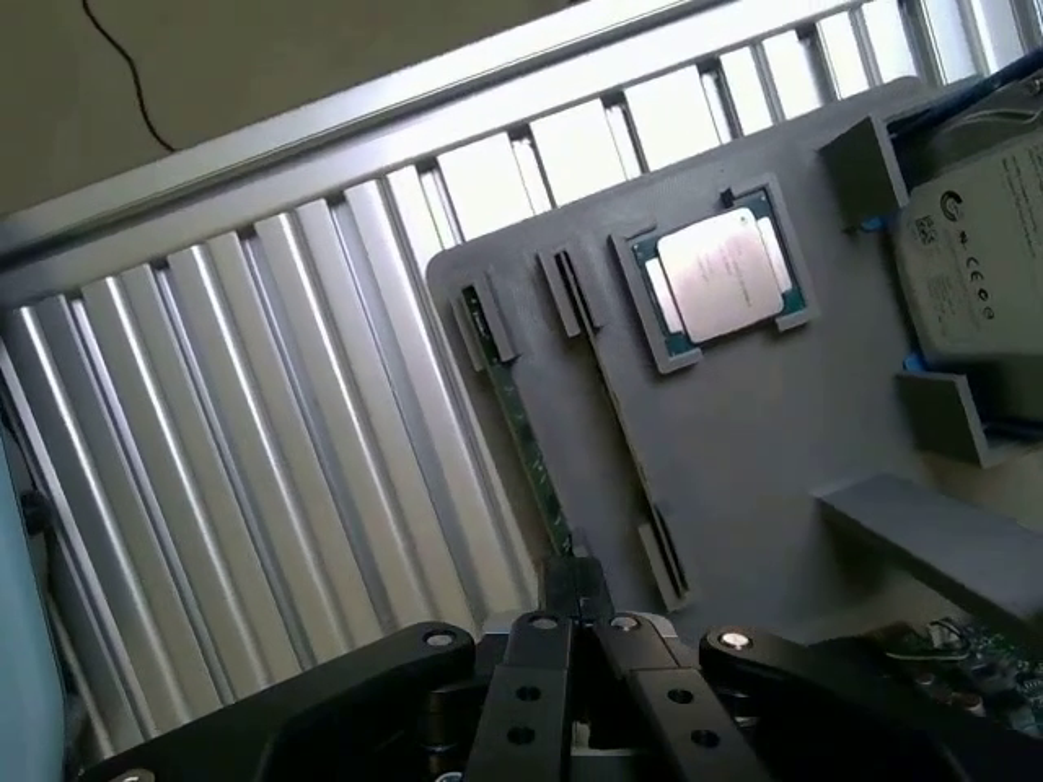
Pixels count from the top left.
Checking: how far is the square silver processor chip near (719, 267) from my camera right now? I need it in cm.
23.8 cm
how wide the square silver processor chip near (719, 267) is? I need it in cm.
3.8 cm
